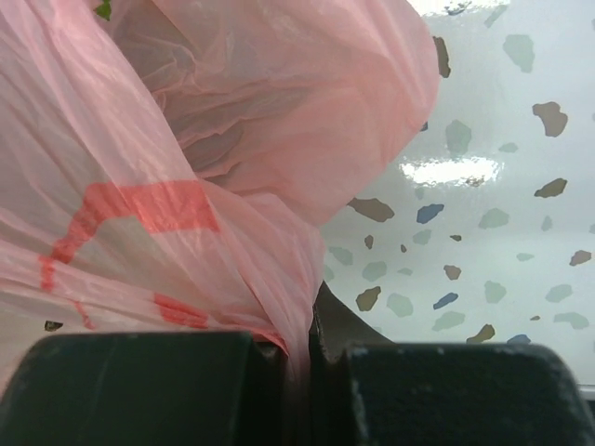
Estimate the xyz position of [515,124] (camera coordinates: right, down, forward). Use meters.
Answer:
(0.104, -0.051, 0.179)

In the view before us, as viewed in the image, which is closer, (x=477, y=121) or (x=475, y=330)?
(x=477, y=121)

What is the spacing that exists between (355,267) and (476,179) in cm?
8.3

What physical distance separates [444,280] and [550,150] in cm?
8.8

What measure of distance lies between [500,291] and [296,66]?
17.0 cm

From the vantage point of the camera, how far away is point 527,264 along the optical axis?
205 mm

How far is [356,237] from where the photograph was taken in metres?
0.214

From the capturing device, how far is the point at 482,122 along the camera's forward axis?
0.181m

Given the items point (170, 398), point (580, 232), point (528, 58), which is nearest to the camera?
point (170, 398)

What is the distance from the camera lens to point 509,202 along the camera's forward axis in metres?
0.193

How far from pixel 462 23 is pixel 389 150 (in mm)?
65

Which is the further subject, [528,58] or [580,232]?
[580,232]

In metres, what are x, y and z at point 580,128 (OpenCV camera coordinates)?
(0.134, -0.049, 0.175)

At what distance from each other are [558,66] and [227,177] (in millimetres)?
166

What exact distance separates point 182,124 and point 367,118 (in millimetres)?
93

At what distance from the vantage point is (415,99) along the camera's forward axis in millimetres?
173

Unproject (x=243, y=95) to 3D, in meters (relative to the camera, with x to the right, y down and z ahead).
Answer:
(-0.031, -0.066, 0.181)

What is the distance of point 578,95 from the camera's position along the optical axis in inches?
6.70

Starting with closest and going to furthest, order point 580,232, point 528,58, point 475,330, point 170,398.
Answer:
point 170,398 < point 528,58 < point 580,232 < point 475,330

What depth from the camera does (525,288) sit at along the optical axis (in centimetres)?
21.0

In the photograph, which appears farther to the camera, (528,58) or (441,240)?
(441,240)

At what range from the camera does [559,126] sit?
176 mm

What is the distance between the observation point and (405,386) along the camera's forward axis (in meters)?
0.031
